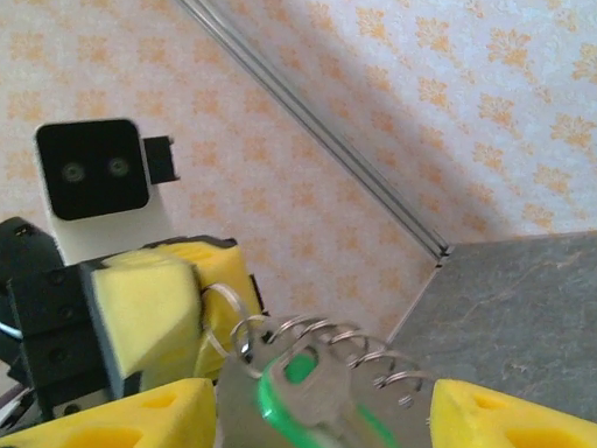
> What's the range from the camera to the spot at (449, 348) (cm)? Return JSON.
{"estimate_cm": 66.6}
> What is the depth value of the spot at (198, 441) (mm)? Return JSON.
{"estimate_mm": 85}
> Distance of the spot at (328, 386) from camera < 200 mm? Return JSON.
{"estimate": true}
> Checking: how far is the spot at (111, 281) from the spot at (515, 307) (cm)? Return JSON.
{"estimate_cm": 60.2}
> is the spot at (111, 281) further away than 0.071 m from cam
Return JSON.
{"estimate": true}
